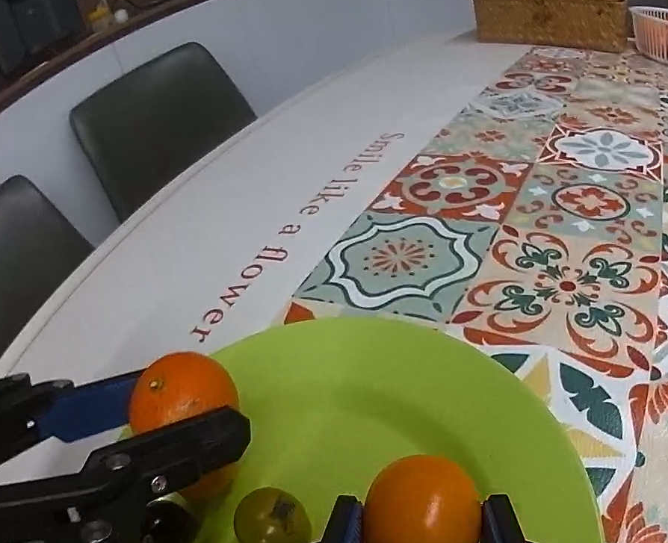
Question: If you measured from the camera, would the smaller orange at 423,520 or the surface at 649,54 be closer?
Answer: the smaller orange at 423,520

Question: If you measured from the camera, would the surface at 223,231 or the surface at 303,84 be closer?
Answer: the surface at 223,231

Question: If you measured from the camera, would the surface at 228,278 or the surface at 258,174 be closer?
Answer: the surface at 228,278

